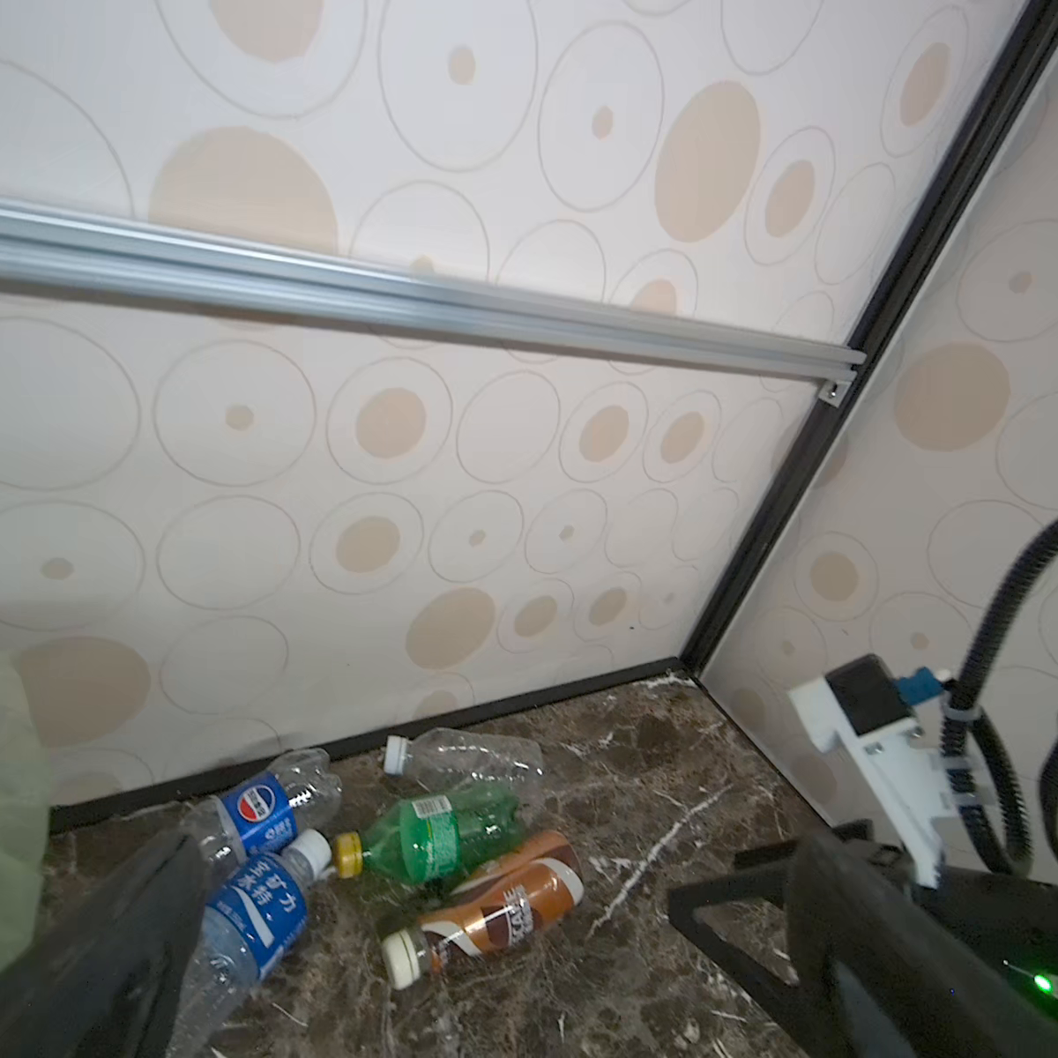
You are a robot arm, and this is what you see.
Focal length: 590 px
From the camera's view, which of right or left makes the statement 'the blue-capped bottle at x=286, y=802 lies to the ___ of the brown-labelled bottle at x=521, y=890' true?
left
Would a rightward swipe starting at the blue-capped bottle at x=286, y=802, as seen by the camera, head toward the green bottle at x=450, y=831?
yes
